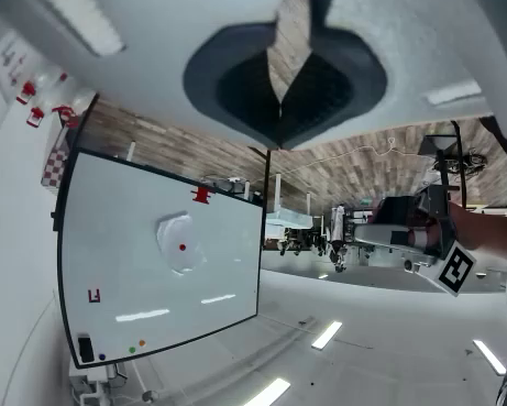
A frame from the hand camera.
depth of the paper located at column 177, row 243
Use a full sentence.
The paper located at column 177, row 243 lies at roughly 0.82 meters from the camera.
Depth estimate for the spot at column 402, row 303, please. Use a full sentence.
The photo places the spot at column 402, row 303 at a depth of 2.58 meters.
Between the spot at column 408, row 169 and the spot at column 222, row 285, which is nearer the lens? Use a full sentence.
Comparing how far the spot at column 222, row 285 and the spot at column 408, row 169 are from the camera, the nearer is the spot at column 222, row 285.
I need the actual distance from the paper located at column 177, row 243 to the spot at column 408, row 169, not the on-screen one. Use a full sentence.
A straight line from the paper located at column 177, row 243 to the spot at column 408, row 169 would be 2.88 meters long.
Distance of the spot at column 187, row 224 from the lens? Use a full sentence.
Seen from the camera, the spot at column 187, row 224 lies at a depth of 0.88 meters.
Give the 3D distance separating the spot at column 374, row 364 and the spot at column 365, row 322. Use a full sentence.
Going straight from the spot at column 374, row 364 to the spot at column 365, row 322 covers 1.23 meters.
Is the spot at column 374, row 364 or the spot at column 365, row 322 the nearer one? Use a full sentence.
Of the two, the spot at column 374, row 364 and the spot at column 365, row 322, the one nearest the camera is the spot at column 374, row 364.
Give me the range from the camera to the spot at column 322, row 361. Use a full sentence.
In this image, the depth of the spot at column 322, row 361 is roughly 2.28 meters.
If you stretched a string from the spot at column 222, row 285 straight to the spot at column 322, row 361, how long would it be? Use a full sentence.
The actual distance between the spot at column 222, row 285 and the spot at column 322, row 361 is close to 3.39 meters.
